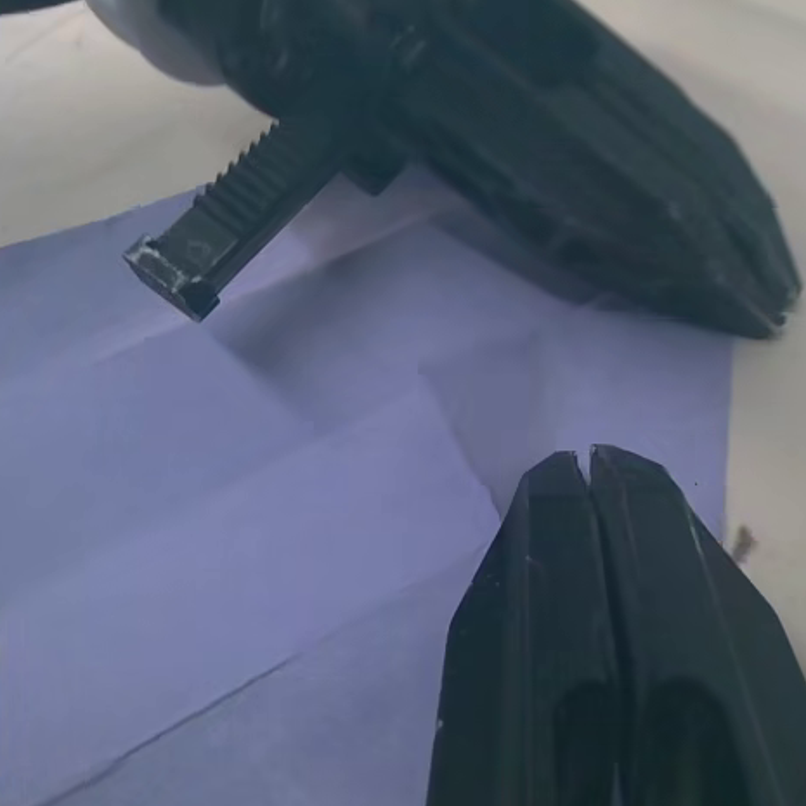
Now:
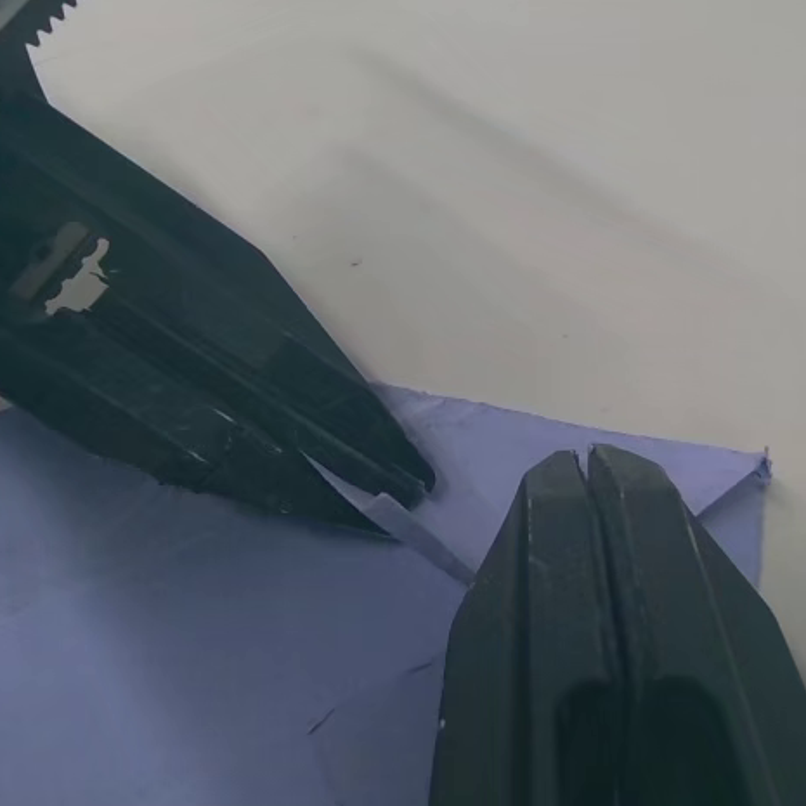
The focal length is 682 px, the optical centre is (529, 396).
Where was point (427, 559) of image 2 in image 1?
[494, 344]
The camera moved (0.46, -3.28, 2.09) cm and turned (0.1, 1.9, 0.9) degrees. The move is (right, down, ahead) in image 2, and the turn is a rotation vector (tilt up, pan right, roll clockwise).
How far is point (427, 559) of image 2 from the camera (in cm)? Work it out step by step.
Match in image 1: (494, 344)
Lens distortion: small
With the camera's turn undone = (494, 344) rotated by (-0.1, -1.9, -0.9) degrees = (470, 346)
Disparity in y = 346 − 559 = -213 px
Pixels from centre = 346 − 396 = -50 px
Depth = (focal length × move down − pixels from centre × move ahead) ÷ disparity = (682 × (-3.28) − (-50) × 2.09) ÷ (-213) = (-2236.96 − (-104.5)) ÷ (-213) = -2132.46 ÷ (-213) = 10.0 cm
